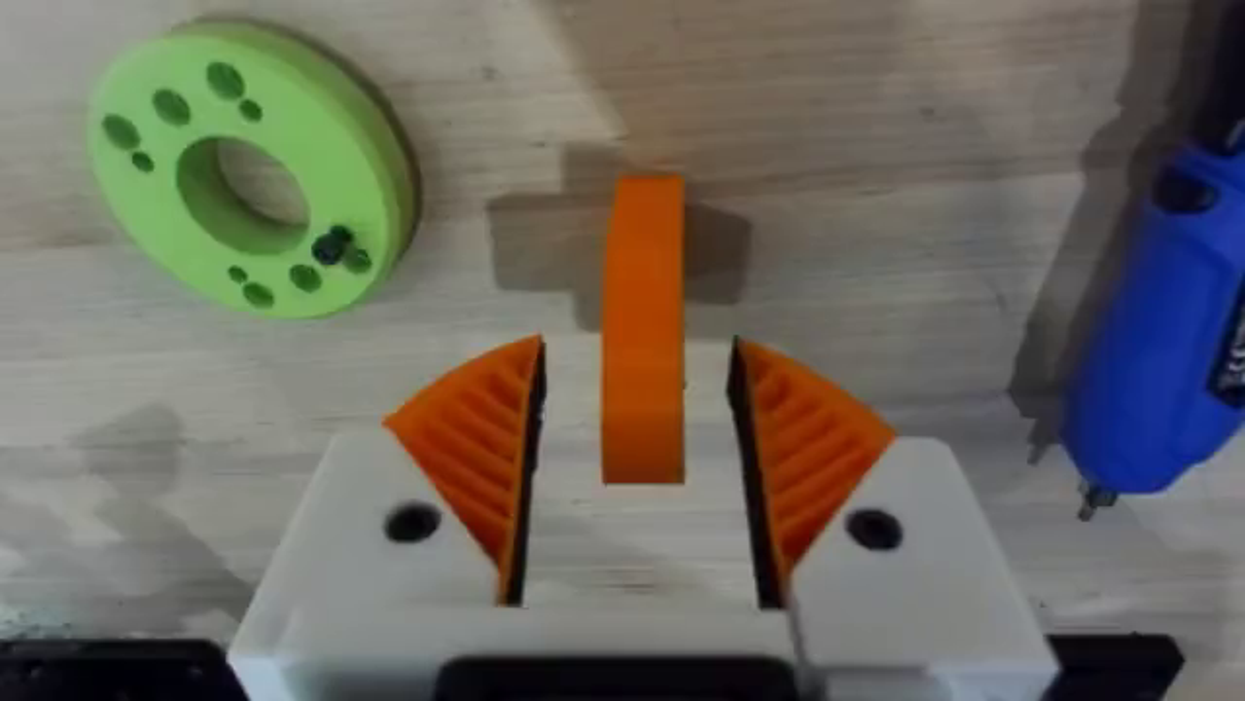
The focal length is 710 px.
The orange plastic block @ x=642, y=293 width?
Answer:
approx. 18 millimeters
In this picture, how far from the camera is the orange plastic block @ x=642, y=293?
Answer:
approx. 169 millimeters
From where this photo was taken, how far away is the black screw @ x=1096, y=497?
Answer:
approx. 246 millimeters
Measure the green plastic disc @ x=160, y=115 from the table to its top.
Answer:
approx. 29 millimeters
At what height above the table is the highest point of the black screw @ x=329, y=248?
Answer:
approx. 31 millimeters
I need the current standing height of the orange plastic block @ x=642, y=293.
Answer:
approx. 88 millimeters
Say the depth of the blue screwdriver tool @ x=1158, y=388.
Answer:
approx. 205 millimeters
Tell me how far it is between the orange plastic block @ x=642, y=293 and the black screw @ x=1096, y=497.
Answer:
approx. 188 millimeters
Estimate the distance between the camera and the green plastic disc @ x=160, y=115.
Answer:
approx. 192 millimeters
